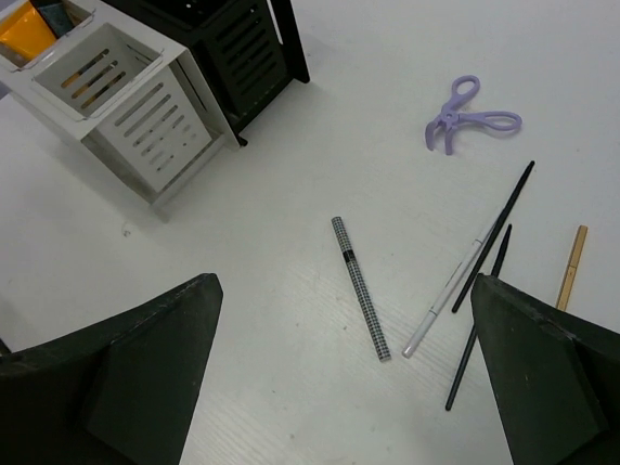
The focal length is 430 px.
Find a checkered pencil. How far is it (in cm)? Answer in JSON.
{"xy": [360, 287], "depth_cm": 34.7}
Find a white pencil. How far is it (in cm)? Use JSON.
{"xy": [444, 299], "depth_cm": 34.0}
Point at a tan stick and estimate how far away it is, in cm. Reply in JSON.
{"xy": [571, 267], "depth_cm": 33.7}
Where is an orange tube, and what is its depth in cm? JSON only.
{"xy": [22, 33], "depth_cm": 37.1}
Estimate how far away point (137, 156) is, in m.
0.340
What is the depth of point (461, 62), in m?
0.451
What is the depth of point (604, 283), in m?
0.333
